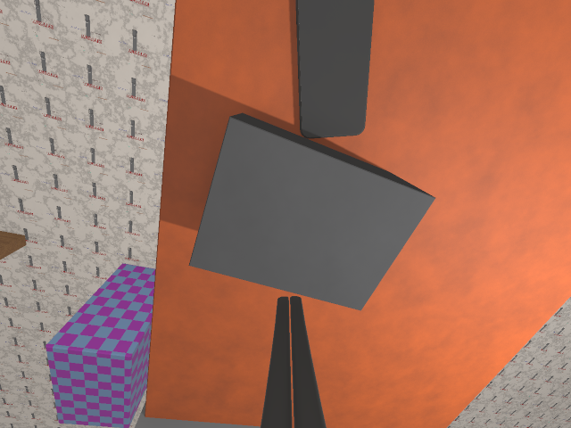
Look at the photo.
the box at <302, 216> observed depth: 0.229 m
camera depth of the spot at pixel <351, 356>: 0.468 m
the phone at <333, 66> camera depth: 0.259 m
the spot at pixel <490, 280> vs the spot at pixel <95, 81> nearer: the spot at pixel <490, 280>
proximity winner the spot at pixel <24, 133> vs the spot at pixel <169, 152>: the spot at pixel <169, 152>
depth at the spot at pixel <520, 110>: 0.297 m
the spot at pixel <45, 251> z distance from camera: 1.368 m
